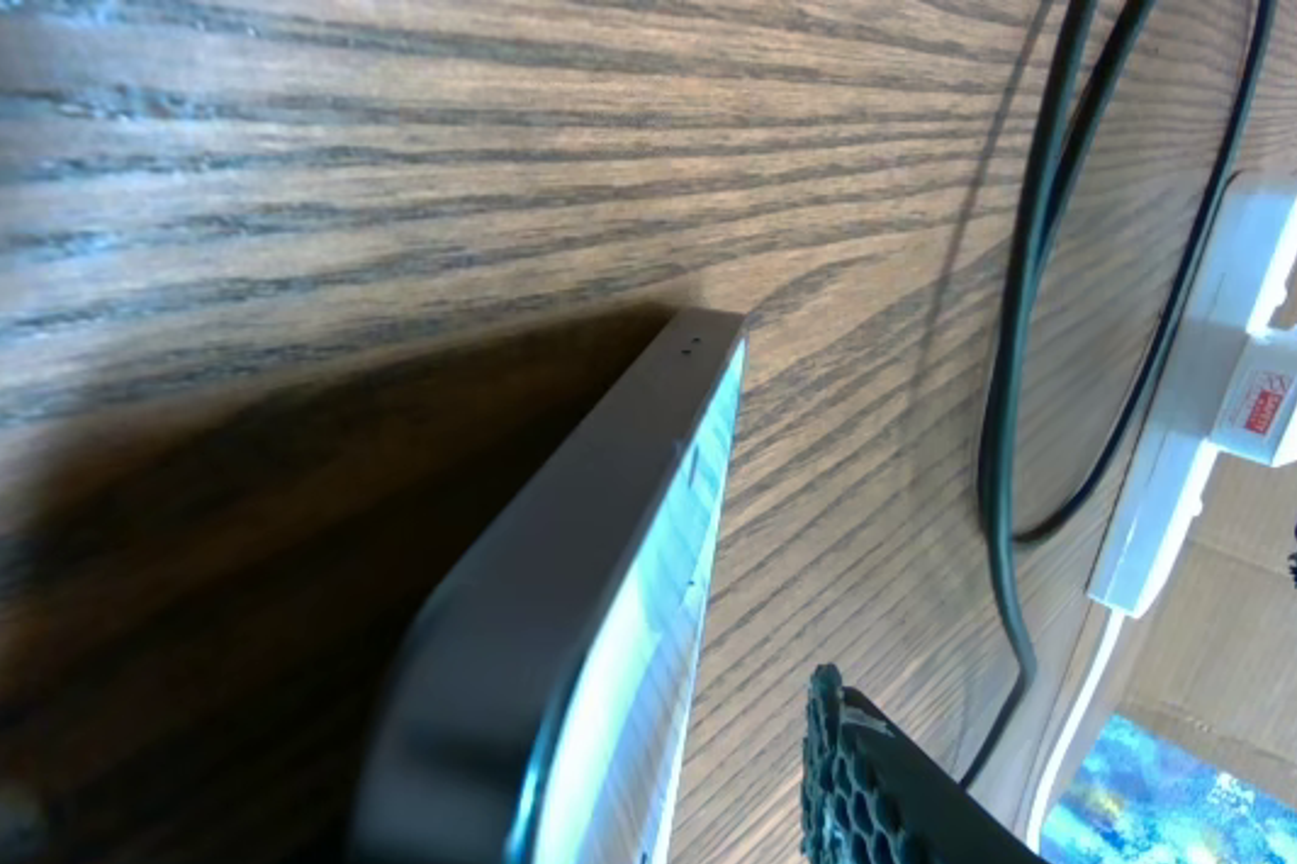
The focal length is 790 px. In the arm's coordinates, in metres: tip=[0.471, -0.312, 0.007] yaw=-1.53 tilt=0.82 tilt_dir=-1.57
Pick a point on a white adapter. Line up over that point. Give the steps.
White adapter: at (1247, 393)
Going straight down, the gripper lands at: (581, 656)
Gap right in the image ≈ 0.316 m
Gap up in the image ≈ -0.054 m (measured in the arm's xy plane; from this camera angle, the point appears above the landing spot)
Image right, in the arm's axes = (cos(yaw), sin(yaw)) = (cos(-1.53), sin(-1.53)) = (0.041, -0.999)
Image up, in the arm's axes = (-sin(yaw), cos(yaw)) = (0.999, 0.041)
Move = gap right × image right + gap up × image up = 0.316 × (0.041, -0.999) + (-0.054) × (0.999, 0.041) = (-0.041, -0.318) m
Target = tip + move = (0.471, -0.312) + (-0.041, -0.318) = (0.430, -0.630) m
Distance to move = √((-0.041)² + (-0.318)²) = 0.321 m
Lined up already (within 0.02 m)? 0.321 ≥ 0.02, so no
